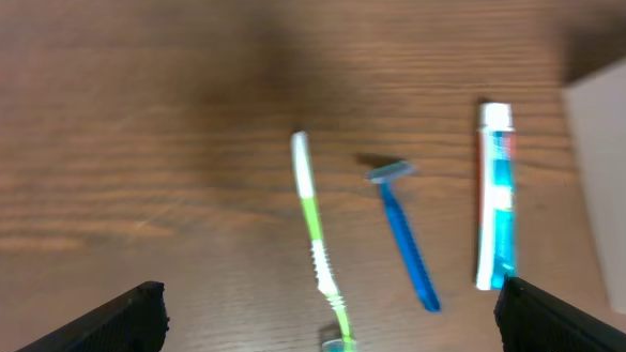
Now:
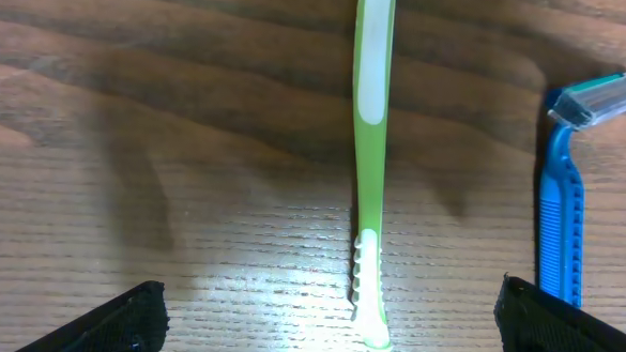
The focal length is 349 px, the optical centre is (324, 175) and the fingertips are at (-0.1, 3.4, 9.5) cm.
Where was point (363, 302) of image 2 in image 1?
[320, 275]
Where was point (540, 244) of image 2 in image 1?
[396, 239]
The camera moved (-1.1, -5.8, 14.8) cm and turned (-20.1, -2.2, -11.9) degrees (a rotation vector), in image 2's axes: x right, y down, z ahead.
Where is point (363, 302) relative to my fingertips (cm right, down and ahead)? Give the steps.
Same point in image 1: (320, 275)
Lens distortion: small
With the camera's turn undone = (320, 275) rotated by (20.1, 2.2, 11.9) degrees = (326, 149)
Shift in y = 149 - 302 = -153 px
Pixels from centre = 149 - 175 = -26 px
Depth = (focal length * move down - pixels from centre * move ahead) / shift = (349 * (-5.8) - (-26) * 14.8) / (-153) = (-2024.2 - (-384.8)) / (-153) = -1639.4 / (-153) = 10.7 cm
Right of the camera = (x - centre x) * depth / focal length = (363 - 324) * 10.7 / 349 = 1.2 cm
Down from the camera = (y - centre y) * depth / focal length = (302 - 175) * 10.7 / 349 = 3.9 cm
Offset = (right, down, depth) - fingertips = (1.2, 3.9, 10.7) - (-0.1, 3.4, 9.5) = (1.3, 0.5, 1.2) cm
Between the fingers? maybe
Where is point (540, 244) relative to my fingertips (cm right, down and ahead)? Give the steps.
Same point in image 1: (396, 239)
Lens distortion: small
With the camera's turn undone = (396, 239) rotated by (20.1, 2.2, 11.9) degrees = (407, 131)
Shift in x = 407 - 540 = -133 px
Pixels from centre = 407 - 324 = 83 px
Depth = (focal length * move right - pixels from centre * move ahead) / shift = (349 * (-1.1) - 83 * 14.8) / (-133) = (-383.9 - 1228.4) / (-133) = -1612.3 / (-133) = 12.1 cm
Right of the camera = (x - centre x) * depth / focal length = (540 - 324) * 12.1 / 349 = 7.5 cm
Down from the camera = (y - centre y) * depth / focal length = (244 - 175) * 12.1 / 349 = 2.4 cm
Offset = (right, down, depth) - fingertips = (7.5, 2.4, 12.1) - (-0.1, 3.4, 9.5) = (7.6, -1.0, 2.6) cm
Between the fingers? no
